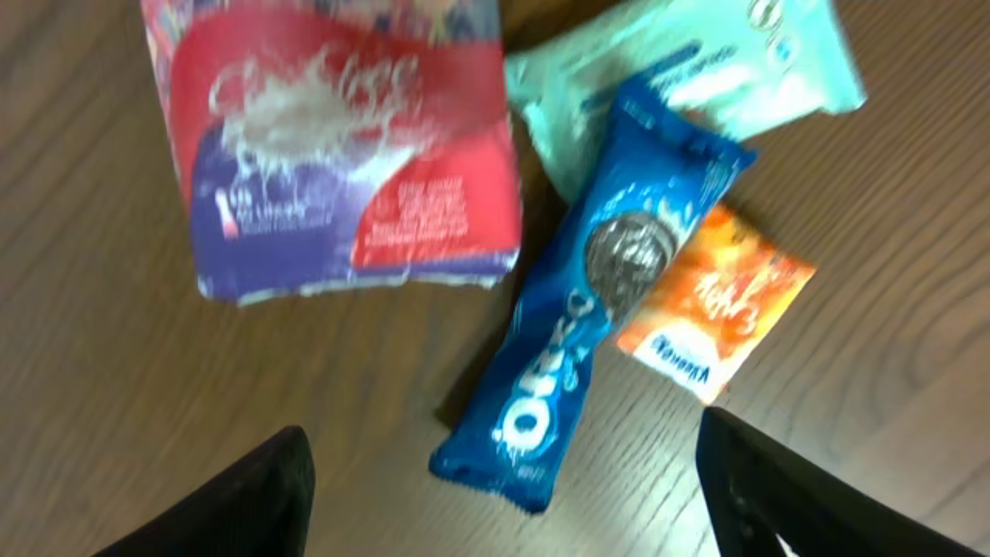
If the gripper were to line up with the blue Oreo pack at (669,170), would it shift left or right?
Right.
In this image, is the pale green packet at (744,61) less than 0.4 meters from the tips of the fingers? True or false?
True.
Teleop check: in the wrist view, should I jog up or down to line up with the blue Oreo pack at (669,170), and how far (m)?
Up 0.027 meters.
Is the orange snack packet at (723,294) inside 0.1 meters of the manipulator's finger tips? True or false?
False.
How much more must the gripper move forward for its fingers to be level with the blue Oreo pack at (669,170) (m)?
Around 0.124 meters.
